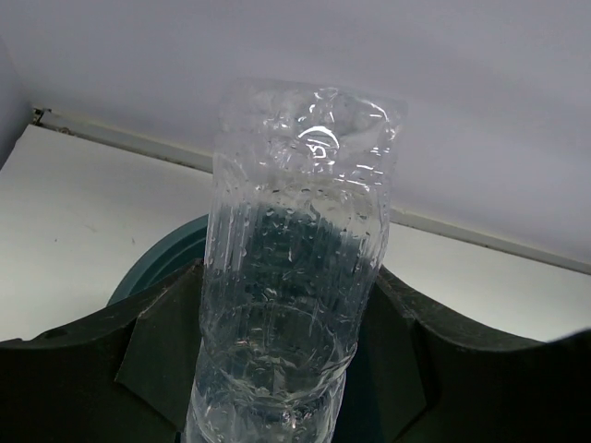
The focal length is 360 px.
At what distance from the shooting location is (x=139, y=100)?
49.5cm

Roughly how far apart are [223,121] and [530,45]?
1.223 feet

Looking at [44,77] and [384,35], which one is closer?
[384,35]

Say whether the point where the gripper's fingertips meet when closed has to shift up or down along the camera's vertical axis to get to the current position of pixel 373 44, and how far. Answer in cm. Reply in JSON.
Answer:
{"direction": "up", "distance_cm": 21.1}

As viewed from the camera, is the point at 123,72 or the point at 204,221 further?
the point at 123,72

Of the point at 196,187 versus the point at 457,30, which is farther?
the point at 196,187

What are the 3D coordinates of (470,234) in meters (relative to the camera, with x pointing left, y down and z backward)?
(-0.333, 0.016, -0.694)

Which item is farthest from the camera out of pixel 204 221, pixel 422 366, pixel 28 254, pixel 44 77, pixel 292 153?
pixel 44 77

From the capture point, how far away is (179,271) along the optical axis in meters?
0.13

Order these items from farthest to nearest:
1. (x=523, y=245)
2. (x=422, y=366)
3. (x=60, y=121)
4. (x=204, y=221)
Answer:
(x=523, y=245) > (x=60, y=121) > (x=204, y=221) > (x=422, y=366)

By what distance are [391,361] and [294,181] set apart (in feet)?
0.29

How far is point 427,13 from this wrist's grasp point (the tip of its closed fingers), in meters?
0.33

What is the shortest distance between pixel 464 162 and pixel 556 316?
0.39m

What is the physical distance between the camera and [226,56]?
418 mm

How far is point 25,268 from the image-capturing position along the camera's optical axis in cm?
43.2

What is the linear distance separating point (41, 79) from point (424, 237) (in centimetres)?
63.8

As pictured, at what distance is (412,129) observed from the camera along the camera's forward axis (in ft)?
1.60

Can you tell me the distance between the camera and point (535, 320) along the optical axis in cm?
65.9

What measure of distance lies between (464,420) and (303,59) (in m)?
0.42

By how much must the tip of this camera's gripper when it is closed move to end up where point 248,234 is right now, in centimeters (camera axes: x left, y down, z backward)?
(1.5, -1.3, -0.8)

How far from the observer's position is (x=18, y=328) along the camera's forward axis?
405mm

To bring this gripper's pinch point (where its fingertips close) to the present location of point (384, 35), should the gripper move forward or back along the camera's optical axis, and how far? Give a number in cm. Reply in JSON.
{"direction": "forward", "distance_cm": 22.4}

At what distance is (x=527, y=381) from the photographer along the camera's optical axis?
45 millimetres

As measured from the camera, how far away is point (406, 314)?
0.288 feet

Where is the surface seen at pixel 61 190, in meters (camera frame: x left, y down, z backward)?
(0.319, -0.049, -0.482)

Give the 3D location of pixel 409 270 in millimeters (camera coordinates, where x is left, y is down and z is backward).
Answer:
(-189, 75, -613)

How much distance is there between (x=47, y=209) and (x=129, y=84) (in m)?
0.20
